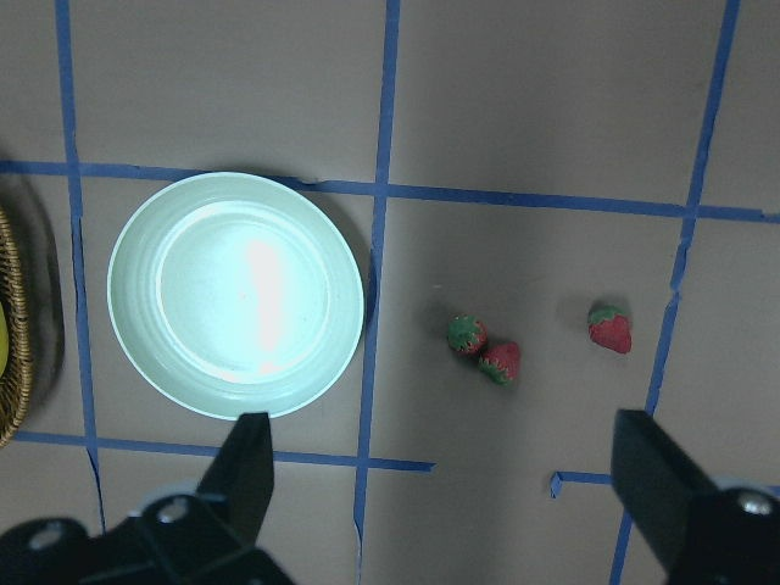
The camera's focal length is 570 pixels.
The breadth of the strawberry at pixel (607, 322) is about 0.029 meters.
